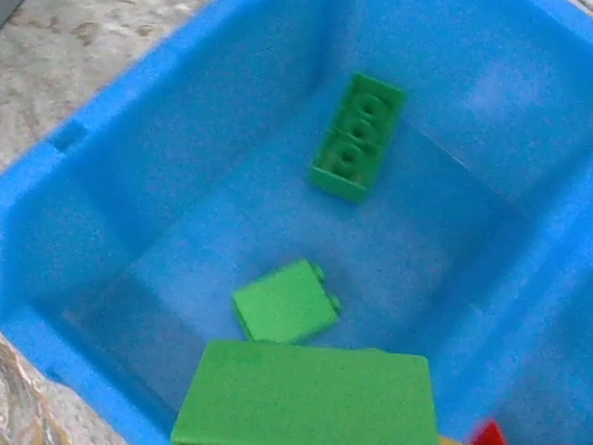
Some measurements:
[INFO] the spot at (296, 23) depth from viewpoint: 0.245 meters
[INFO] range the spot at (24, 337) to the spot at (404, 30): 0.215 meters
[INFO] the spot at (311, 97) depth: 0.315 meters
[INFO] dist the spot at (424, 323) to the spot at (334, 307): 0.052 meters
